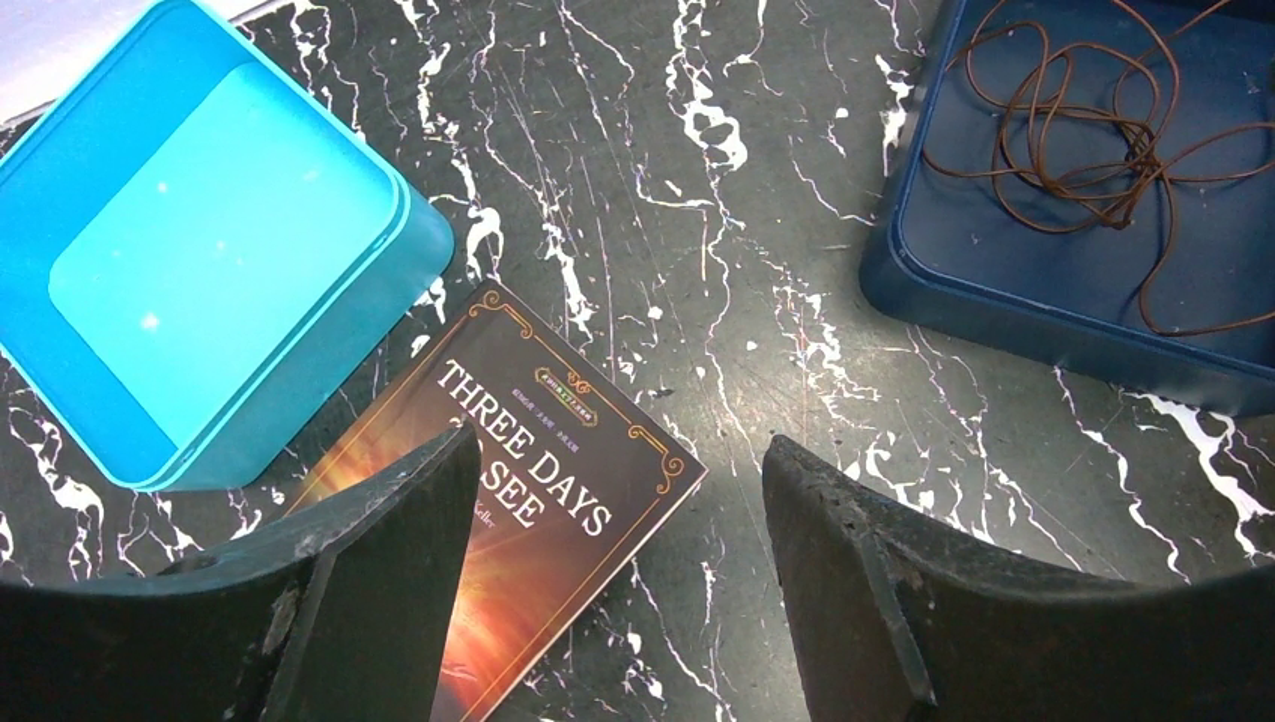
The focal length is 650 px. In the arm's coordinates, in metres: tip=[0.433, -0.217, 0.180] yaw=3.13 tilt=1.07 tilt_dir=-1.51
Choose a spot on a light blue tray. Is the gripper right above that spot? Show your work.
Light blue tray: at (227, 247)
Spot straight below the gripper: (659, 466)
Offset right in the image ≈ -0.237 m
Offset up in the image ≈ 0.120 m
Image right, in the arm's axes = (cos(yaw), sin(yaw)) = (cos(3.13), sin(3.13)) = (-1.000, 0.012)
Image up, in the arm's axes = (-sin(yaw), cos(yaw)) = (-0.012, -1.000)
Move = offset right · image right + offset up · image up = -0.237 · (-1.000, 0.012) + 0.120 · (-0.012, -1.000) = (0.236, -0.123) m
New position = tip + move = (0.433, -0.217) + (0.236, -0.123) = (0.669, -0.340) m
Length of the move = √(0.236² + (-0.123)²) = 0.266 m
Lined up (within 0.02 m)? 0.266 ≥ 0.02, so no
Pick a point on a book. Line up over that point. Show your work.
Book: at (587, 480)
Spot straight below the gripper: (659, 466)
Offset right in the image ≈ -0.033 m
Offset up in the image ≈ -0.005 m
Image right, in the arm's axes = (cos(yaw), sin(yaw)) = (cos(3.13), sin(3.13)) = (-1.000, 0.012)
Image up, in the arm's axes = (-sin(yaw), cos(yaw)) = (-0.012, -1.000)
Move = offset right · image right + offset up · image up = -0.033 · (-1.000, 0.012) + (-0.005) · (-0.012, -1.000) = (0.033, 0.005) m
New position = tip + move = (0.433, -0.217) + (0.033, 0.005) = (0.466, -0.212) m
Length of the move = √(0.033² + 0.005²) = 0.033 m
Already lined up (within 0.02 m)? 0.033 ≥ 0.02, so no
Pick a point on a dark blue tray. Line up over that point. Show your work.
Dark blue tray: at (997, 297)
Spot straight below the gripper: (659, 466)
Offset right in the image ≈ 0.132 m
Offset up in the image ≈ 0.063 m
Image right, in the arm's axes = (cos(yaw), sin(yaw)) = (cos(3.13), sin(3.13)) = (-1.000, 0.012)
Image up, in the arm's axes = (-sin(yaw), cos(yaw)) = (-0.012, -1.000)
Move = offset right · image right + offset up · image up = 0.132 · (-1.000, 0.012) + 0.063 · (-0.012, -1.000) = (-0.133, -0.061) m
New position = tip + move = (0.433, -0.217) + (-0.133, -0.061) = (0.300, -0.278) m
Length of the move = √((-0.133)² + (-0.061)²) = 0.146 m
Already lined up (within 0.02 m)? 0.146 ≥ 0.02, so no
